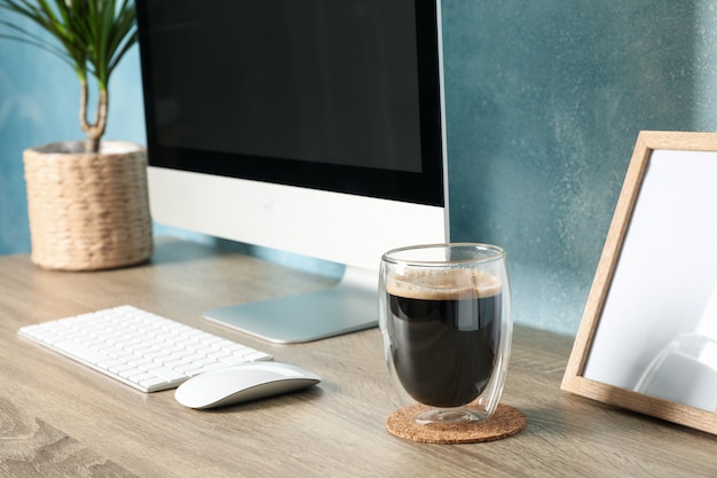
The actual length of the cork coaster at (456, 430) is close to 9.8 cm.
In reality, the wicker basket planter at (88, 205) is 15.5 cm wide.
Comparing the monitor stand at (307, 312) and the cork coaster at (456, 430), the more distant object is the monitor stand.
